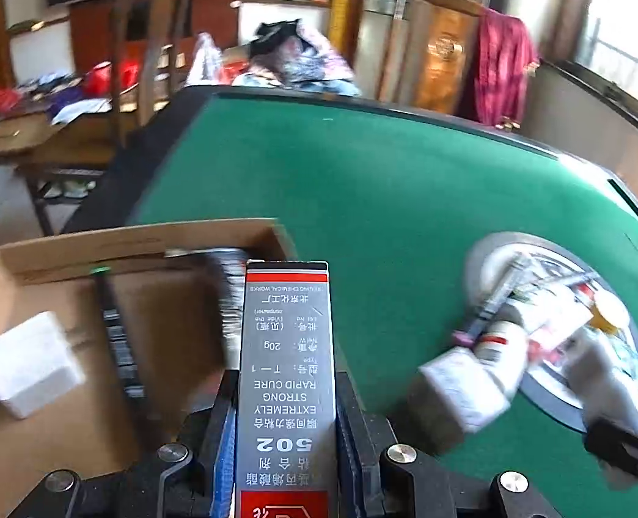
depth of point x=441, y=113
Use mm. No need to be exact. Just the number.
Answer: 625
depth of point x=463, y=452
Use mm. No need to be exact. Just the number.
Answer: 195
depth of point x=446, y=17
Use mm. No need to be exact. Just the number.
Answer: 1030
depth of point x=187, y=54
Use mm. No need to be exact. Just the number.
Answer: 1890
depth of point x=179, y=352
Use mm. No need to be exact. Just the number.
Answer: 207
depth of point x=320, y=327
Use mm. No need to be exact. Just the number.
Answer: 109
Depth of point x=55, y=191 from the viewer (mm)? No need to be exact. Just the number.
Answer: 997
